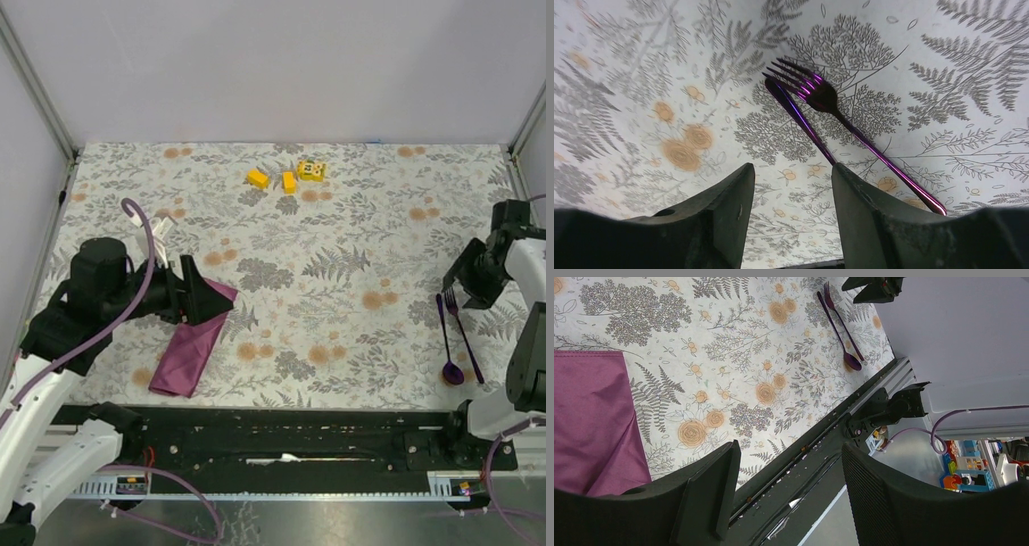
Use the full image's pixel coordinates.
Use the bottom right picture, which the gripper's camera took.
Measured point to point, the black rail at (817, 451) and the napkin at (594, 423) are 14 inches apart.
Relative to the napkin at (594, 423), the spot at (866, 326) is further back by 16 inches.
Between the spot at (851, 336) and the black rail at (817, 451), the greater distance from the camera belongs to the spot at (851, 336).
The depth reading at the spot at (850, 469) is 5 inches.
